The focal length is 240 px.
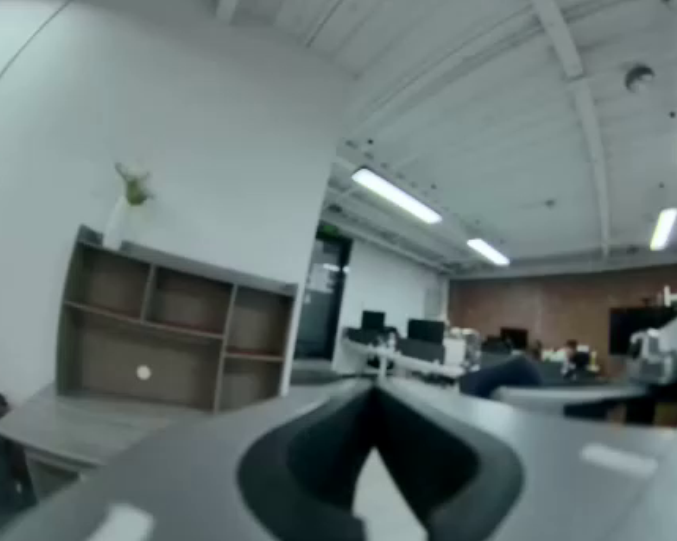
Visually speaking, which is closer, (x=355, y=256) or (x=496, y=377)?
(x=496, y=377)

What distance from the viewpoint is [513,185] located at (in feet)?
6.855

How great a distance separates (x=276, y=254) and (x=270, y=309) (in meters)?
0.250

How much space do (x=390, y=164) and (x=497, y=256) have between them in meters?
2.353

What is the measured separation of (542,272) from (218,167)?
5.150m

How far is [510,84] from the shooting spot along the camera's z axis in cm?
107.4

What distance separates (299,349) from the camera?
3.776 meters

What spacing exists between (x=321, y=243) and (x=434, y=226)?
1.921 meters

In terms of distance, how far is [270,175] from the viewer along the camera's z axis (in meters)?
1.083

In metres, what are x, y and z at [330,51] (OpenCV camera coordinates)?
(-0.095, -1.444, 1.232)

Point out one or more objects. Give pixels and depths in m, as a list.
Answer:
- shelf (177, 328): 0.756 m

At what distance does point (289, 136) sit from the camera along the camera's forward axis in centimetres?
113.7

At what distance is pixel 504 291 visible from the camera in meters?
4.169

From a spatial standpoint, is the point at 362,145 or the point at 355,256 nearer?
the point at 362,145

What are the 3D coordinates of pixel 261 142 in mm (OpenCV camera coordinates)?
(-387, -615, 1059)

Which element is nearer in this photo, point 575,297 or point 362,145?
point 362,145

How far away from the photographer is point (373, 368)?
387.6 centimetres

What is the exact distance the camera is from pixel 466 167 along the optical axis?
6.773 ft
